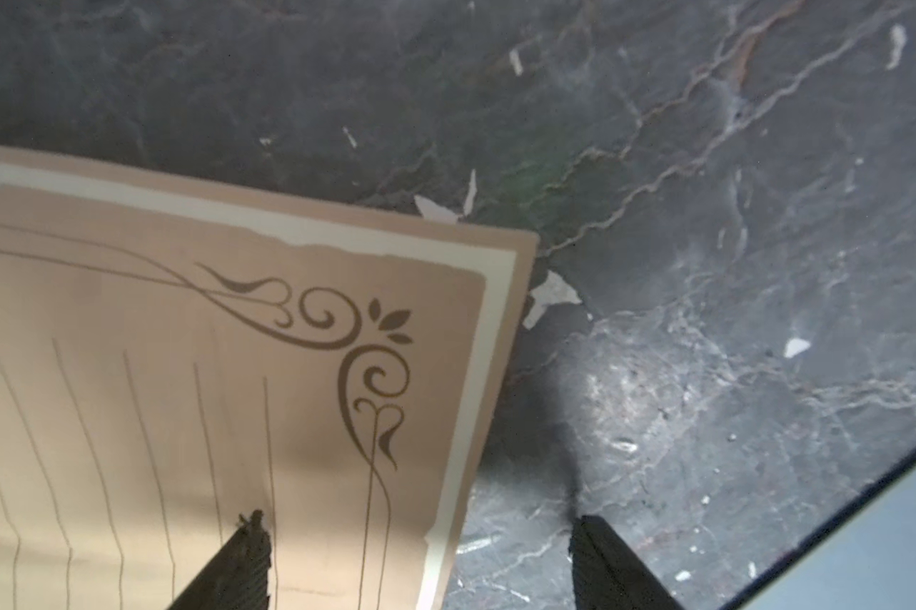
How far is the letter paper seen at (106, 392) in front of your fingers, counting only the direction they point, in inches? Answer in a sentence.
Moving straight along its axis, the tool tip reaches the level of the letter paper seen at (106, 392) after 0.5 inches.

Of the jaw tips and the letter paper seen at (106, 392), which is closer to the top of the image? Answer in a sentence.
The letter paper seen at (106, 392) is closer to the top edge than the jaw tips.

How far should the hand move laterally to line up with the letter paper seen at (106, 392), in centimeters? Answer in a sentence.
Measured left/right from the fingertips, the letter paper seen at (106, 392) sits 6.1 centimeters to the left.

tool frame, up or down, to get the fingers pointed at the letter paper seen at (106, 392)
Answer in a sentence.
To aim directly at the letter paper seen at (106, 392), the end effector must shift, in its own frame, up.

